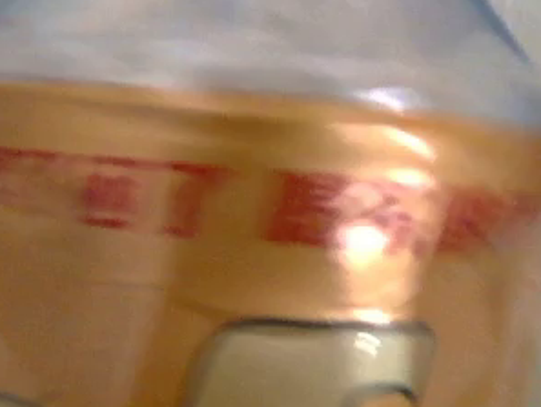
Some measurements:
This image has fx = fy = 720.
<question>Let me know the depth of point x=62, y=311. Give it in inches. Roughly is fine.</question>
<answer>~2 in</answer>
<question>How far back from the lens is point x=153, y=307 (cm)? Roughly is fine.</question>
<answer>~6 cm</answer>
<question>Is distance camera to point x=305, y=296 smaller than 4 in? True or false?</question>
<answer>True</answer>
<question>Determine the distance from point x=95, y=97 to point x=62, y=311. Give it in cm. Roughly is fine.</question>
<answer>~2 cm</answer>
